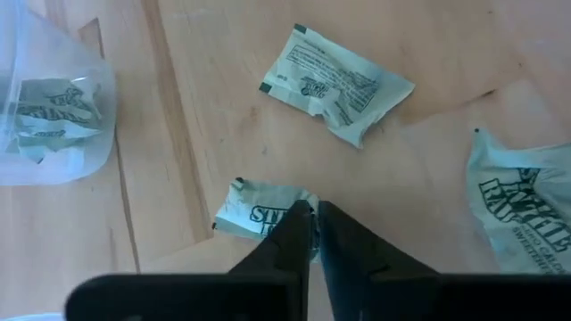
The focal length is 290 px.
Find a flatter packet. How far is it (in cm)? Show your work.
Position in the image: (319, 78)
Opposite edges: (320, 114), (355, 54)
Apparent size = sqrt((355 - 320)^2 + (114 - 54)^2) = 69 px
Actual size: about 2.7 cm
Depth = focal length * actual size / apparent size = 290 * 2.7 / 69 = 11.3 cm
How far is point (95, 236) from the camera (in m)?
0.148
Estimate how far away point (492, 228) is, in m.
0.087
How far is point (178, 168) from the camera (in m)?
0.137
